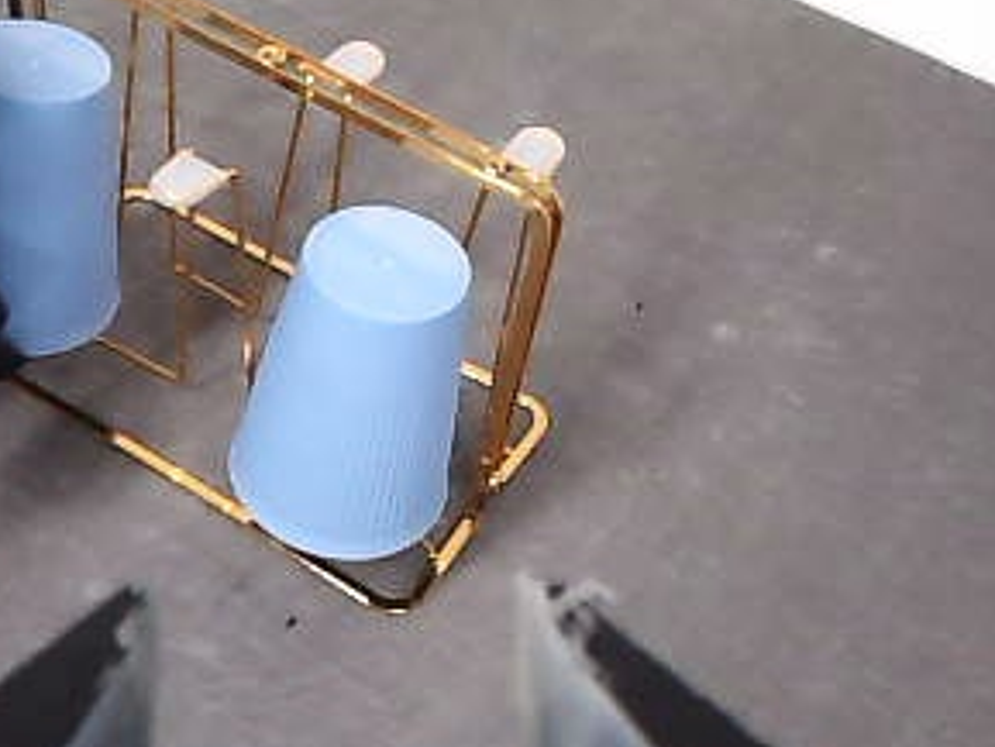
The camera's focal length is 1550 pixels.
**How far back from the lens is the blue cup seen at (346, 435)? [inches] Return JSON.**
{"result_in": 20.1}

**Does the width of the blue cup seen at (346, 435) exceed 3 inches? Return JSON.**
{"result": false}

**The blue cup seen at (346, 435), length end to end? [inches] Return JSON.**
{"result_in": 4.9}

